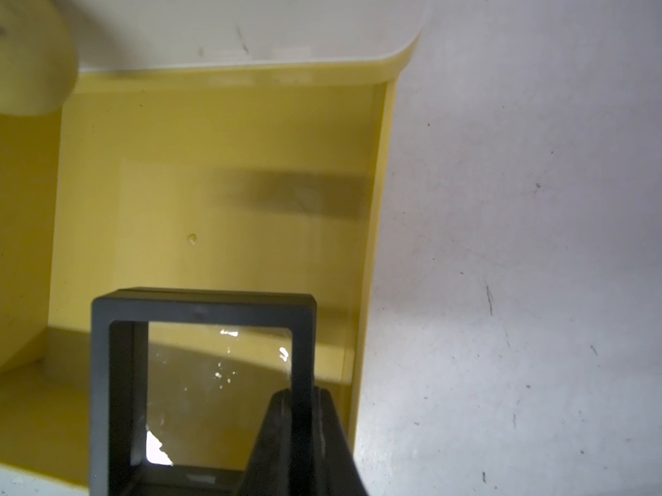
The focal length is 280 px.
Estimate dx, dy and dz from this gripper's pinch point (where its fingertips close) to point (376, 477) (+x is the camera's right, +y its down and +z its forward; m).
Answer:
(0.034, 0.066, 0.061)

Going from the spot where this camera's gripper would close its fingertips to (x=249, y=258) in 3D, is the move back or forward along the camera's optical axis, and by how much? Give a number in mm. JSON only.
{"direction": "forward", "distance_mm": 60}

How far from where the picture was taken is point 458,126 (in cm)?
15.7

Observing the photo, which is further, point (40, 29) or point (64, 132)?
point (64, 132)

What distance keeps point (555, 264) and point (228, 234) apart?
17.4cm

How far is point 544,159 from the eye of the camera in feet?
0.51

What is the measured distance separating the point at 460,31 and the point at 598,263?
0.435ft

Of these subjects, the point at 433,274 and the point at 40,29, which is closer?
the point at 40,29

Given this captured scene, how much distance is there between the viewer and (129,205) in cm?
15.9

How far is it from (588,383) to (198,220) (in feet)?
0.72

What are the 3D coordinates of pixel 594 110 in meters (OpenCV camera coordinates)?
(0.132, -0.065, 0.156)

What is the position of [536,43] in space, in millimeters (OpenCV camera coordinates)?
(105, -99, 157)

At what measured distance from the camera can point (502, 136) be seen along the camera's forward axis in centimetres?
15.7

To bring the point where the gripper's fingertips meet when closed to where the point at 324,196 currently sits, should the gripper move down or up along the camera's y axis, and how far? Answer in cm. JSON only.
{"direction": "up", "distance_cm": 7.7}

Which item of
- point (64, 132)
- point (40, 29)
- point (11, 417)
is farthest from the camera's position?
point (64, 132)

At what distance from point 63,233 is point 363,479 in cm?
22.5

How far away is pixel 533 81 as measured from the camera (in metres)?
0.16

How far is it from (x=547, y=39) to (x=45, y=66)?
0.21 m

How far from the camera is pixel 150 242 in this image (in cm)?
15.9

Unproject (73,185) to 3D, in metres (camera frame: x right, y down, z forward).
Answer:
(-0.161, -0.036, 0.157)

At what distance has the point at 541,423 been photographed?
0.15 metres

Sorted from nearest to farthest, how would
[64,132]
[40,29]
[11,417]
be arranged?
1. [40,29]
2. [11,417]
3. [64,132]

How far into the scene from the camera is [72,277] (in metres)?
0.16

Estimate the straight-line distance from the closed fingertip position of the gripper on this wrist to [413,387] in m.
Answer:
0.08

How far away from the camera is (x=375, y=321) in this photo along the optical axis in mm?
157

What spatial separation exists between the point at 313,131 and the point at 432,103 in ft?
0.22

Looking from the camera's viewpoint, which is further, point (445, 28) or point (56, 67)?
point (445, 28)
